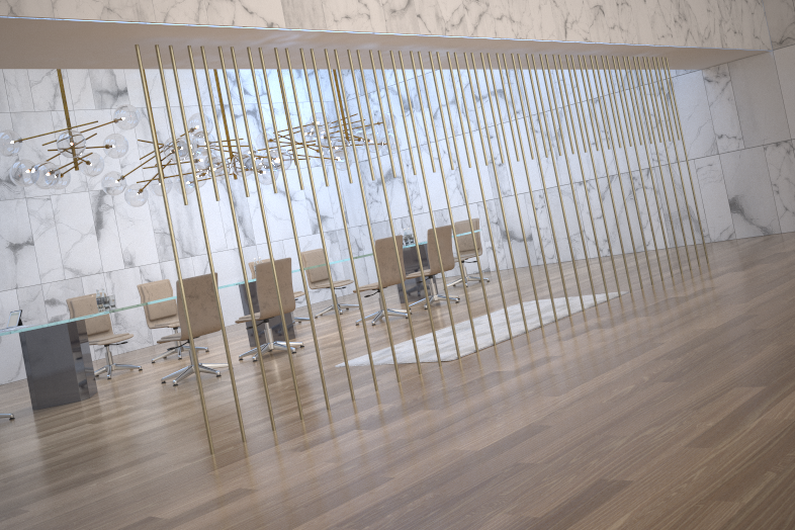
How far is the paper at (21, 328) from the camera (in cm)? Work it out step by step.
Endpoints: (0, 330), (43, 324)
Physical span ≈ 40.9 cm
Span in pixels = sqrt((43 - 0)^2 + (330 - 324)^2) = 43 px
Focal length ≈ 900 px
Depth = focal length * physical span / span in pixels = 900 * 40.9 / 43 = 856.0 cm
